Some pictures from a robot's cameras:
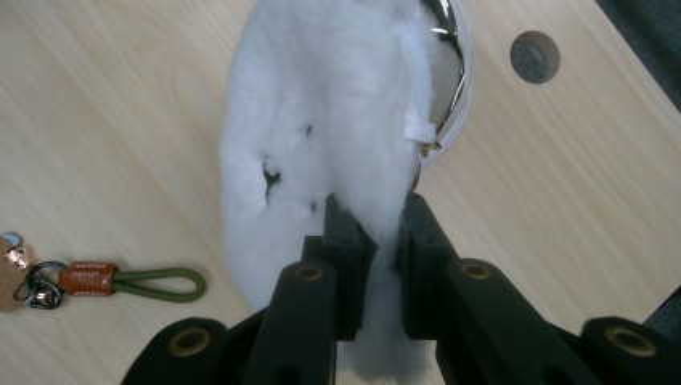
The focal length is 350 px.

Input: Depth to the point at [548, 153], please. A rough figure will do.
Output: 31 cm
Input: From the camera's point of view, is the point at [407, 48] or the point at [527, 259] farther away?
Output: The point at [527, 259]
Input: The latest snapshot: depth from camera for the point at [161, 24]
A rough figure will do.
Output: 28 cm
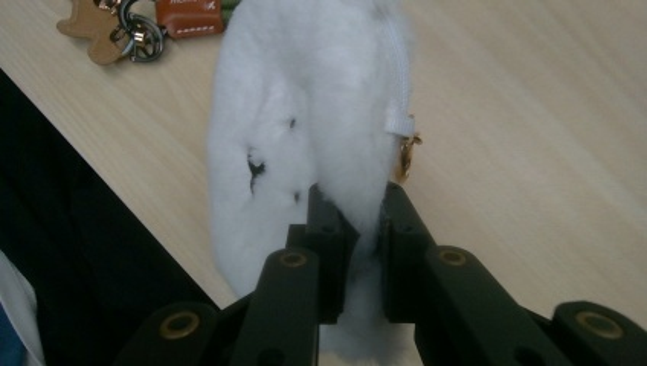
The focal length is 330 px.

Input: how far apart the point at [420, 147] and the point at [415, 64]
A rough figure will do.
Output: 4 cm
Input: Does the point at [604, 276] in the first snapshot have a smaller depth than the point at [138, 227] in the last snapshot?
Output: No
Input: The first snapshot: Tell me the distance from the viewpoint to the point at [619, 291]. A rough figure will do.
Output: 31 cm
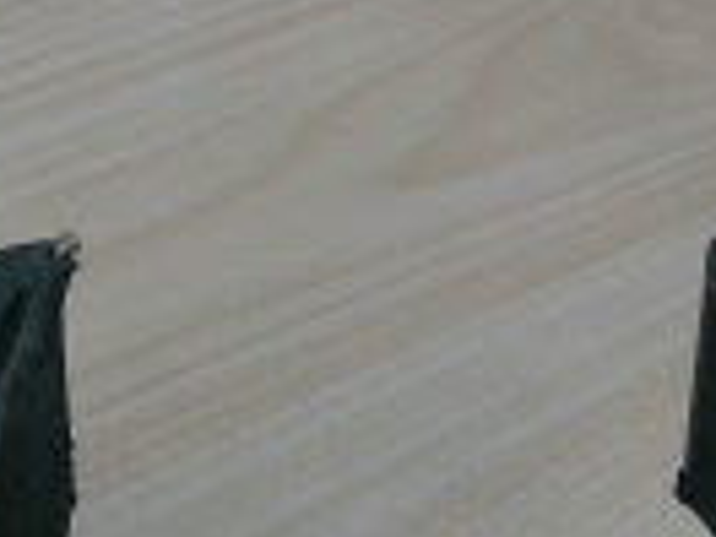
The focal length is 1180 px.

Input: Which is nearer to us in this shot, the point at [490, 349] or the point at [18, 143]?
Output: The point at [490, 349]
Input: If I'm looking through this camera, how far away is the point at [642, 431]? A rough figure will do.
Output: 16 cm
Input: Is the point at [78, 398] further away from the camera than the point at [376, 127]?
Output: No
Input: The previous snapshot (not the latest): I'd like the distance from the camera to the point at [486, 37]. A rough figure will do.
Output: 17 cm
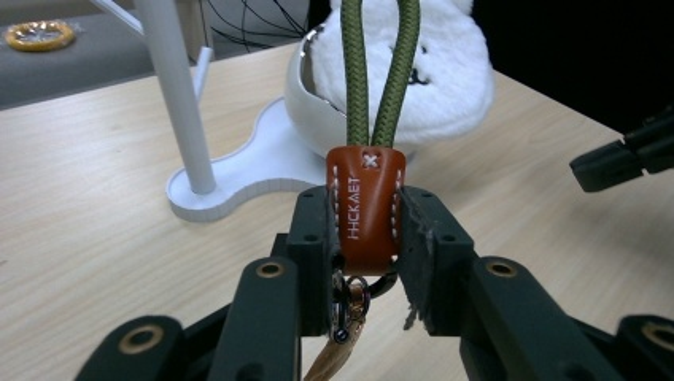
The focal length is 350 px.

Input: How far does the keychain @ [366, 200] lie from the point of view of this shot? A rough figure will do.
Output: 10 cm
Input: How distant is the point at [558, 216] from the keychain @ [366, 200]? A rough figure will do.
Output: 30 cm
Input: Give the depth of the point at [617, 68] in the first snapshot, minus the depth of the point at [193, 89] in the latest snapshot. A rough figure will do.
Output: 10 cm
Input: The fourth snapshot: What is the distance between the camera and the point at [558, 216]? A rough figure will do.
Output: 32 cm
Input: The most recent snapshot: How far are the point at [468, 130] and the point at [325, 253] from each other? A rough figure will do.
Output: 22 cm
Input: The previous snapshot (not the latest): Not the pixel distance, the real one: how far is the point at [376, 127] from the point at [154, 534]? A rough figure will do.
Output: 9 cm
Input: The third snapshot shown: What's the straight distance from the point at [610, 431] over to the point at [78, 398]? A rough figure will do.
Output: 7 cm
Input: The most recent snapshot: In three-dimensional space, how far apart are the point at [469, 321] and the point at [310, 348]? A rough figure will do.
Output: 17 cm
